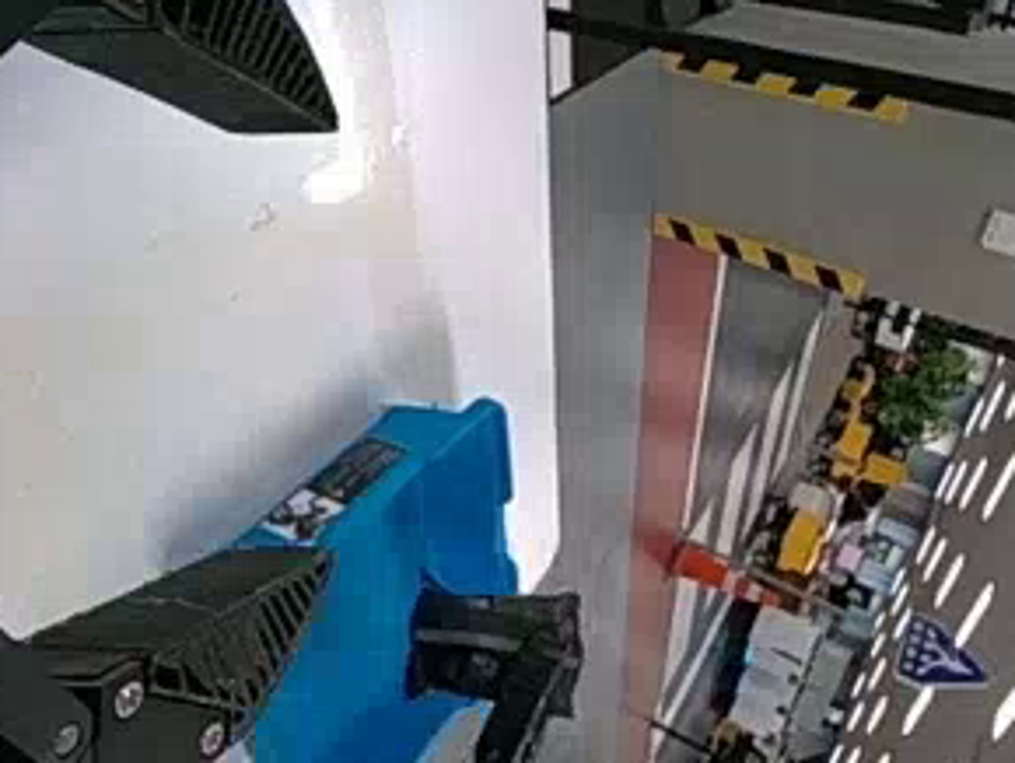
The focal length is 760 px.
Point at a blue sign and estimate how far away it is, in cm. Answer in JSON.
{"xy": [936, 666], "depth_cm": 432.0}
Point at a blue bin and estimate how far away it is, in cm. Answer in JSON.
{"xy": [351, 509], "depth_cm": 43.3}
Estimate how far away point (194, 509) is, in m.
0.413
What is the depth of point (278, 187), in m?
0.393
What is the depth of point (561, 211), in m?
2.240
